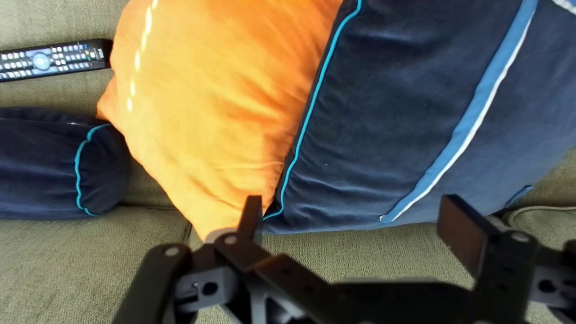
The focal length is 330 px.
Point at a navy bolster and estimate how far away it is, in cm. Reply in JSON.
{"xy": [54, 167], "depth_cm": 48.9}
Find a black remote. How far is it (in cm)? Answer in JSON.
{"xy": [50, 60], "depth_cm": 54.9}
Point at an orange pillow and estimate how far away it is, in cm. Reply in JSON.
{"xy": [202, 103], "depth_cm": 37.6}
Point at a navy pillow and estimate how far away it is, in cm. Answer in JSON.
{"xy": [396, 99], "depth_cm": 26.8}
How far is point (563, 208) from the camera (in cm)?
59.4
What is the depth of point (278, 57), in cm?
34.7
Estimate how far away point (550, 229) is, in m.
0.551
